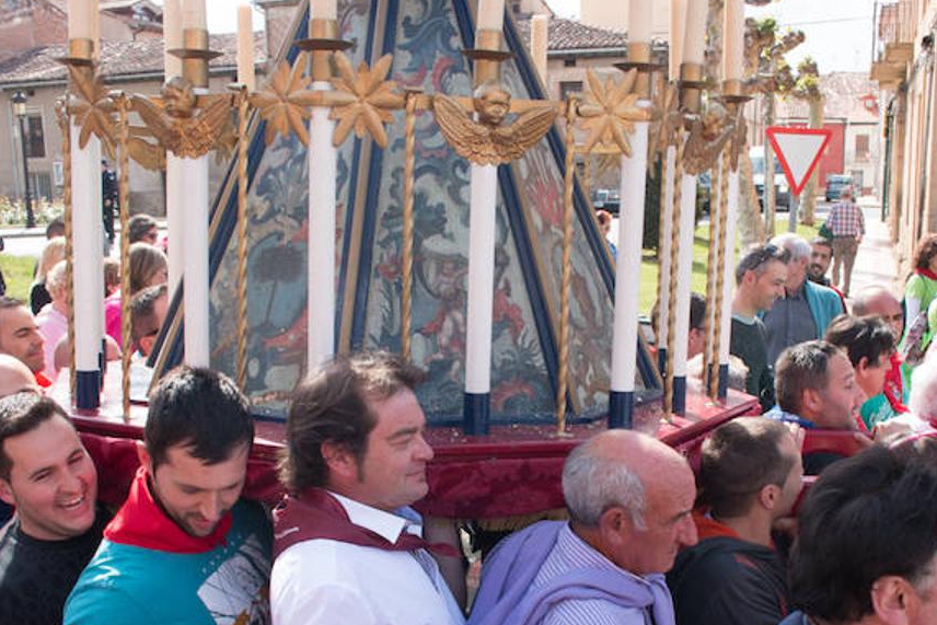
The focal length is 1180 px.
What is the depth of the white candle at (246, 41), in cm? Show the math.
Opposite edges: (243, 3), (246, 88)
True span ≈ 26.5 cm
Apparent span = sqrt((246 - 243)^2 + (88 - 3)^2) = 85 px
Depth = focal length * true span / apparent span = 1180 * 26.5 / 85 = 367.9 cm
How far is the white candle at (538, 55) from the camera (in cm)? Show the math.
Opposite edges: (547, 14), (545, 88)
True span ≈ 25.7 cm
Apparent span = sqrt((547 - 545)^2 + (88 - 14)^2) = 74 px
Depth = focal length * true span / apparent span = 1180 * 25.7 / 74 = 409.8 cm
